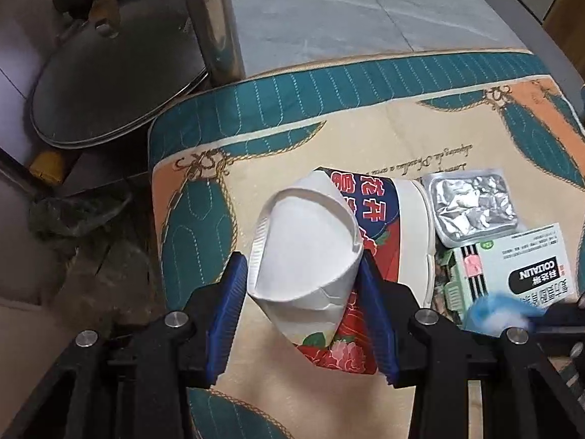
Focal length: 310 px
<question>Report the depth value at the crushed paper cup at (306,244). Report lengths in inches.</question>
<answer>4.5 inches</answer>
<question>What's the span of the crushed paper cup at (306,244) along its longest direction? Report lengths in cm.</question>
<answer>6.7 centimeters</answer>
